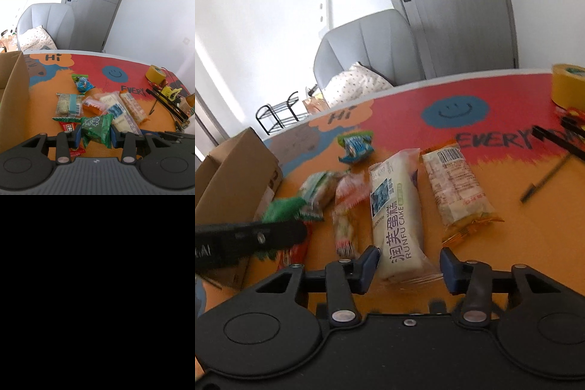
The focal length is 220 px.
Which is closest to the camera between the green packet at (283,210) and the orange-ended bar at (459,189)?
the green packet
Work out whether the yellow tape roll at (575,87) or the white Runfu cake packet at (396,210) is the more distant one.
the yellow tape roll
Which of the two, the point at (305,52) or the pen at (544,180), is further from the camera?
the point at (305,52)
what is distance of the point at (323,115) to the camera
441 mm
